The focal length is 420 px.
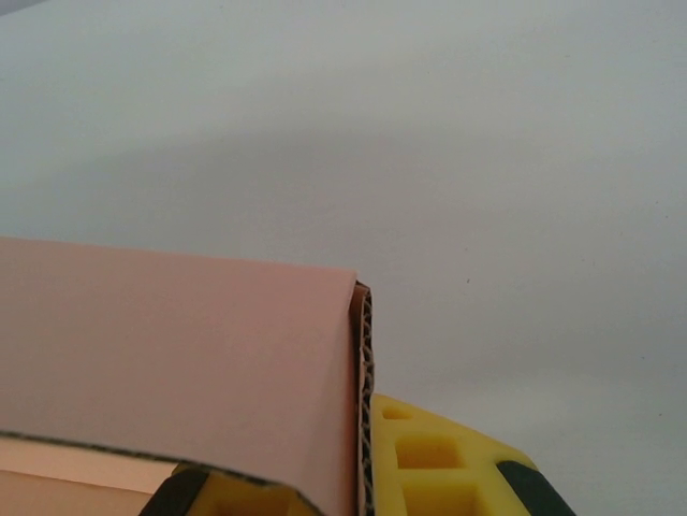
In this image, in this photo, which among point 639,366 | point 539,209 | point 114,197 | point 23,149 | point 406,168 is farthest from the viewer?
point 23,149

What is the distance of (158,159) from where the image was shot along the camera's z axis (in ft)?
0.883

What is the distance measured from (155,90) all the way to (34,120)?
0.102m

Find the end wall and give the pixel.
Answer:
[363,355]

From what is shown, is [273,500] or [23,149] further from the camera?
[23,149]

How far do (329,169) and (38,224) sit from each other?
19.7cm

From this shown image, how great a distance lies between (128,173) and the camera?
0.888 feet

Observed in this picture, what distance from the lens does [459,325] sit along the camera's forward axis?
0.622ft

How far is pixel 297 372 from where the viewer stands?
0.065m

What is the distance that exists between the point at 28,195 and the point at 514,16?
1.100 ft

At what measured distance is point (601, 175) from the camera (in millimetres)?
200

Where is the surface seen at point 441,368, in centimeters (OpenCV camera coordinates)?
(4.2, 4.9, 18.5)

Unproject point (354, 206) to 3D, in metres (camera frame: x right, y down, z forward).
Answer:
(0.005, -0.027, 0.224)

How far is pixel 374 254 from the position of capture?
21.2 centimetres

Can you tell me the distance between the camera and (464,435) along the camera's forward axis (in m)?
0.071

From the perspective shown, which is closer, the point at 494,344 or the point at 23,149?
the point at 494,344

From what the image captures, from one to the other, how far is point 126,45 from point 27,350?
333 mm

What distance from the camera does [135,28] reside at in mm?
325
